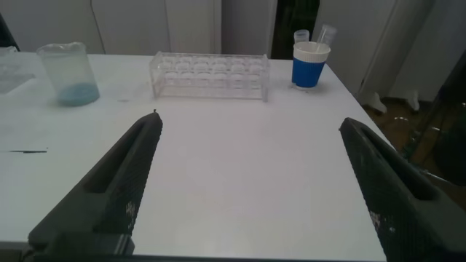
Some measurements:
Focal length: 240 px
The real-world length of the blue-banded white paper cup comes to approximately ten centimetres.
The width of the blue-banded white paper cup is six centimetres.
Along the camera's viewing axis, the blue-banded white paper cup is fifty-one centimetres out.
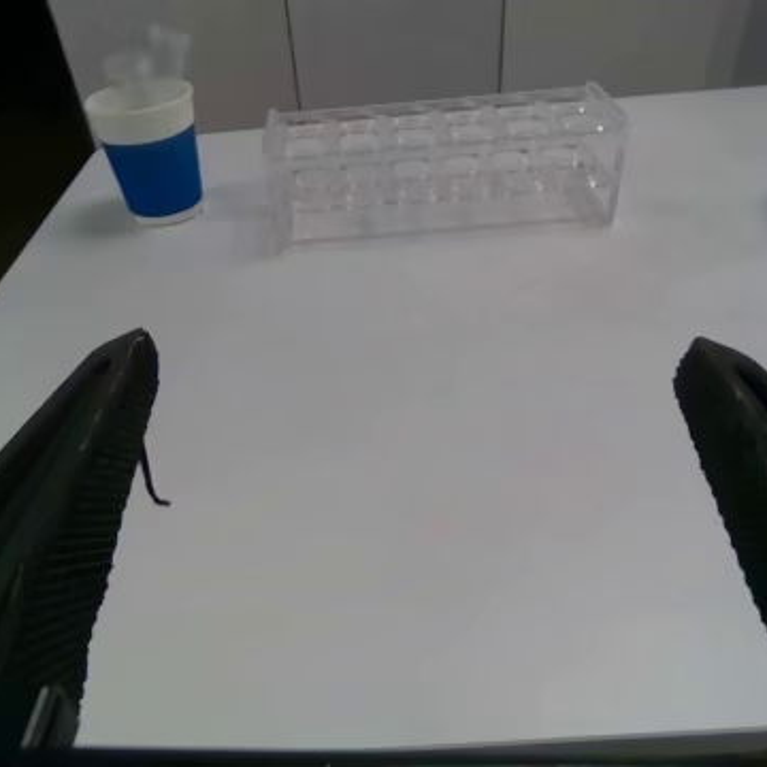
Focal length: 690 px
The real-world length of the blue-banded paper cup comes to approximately ten centimetres.
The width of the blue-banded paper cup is six centimetres.
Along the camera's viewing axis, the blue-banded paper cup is forty-seven centimetres out.
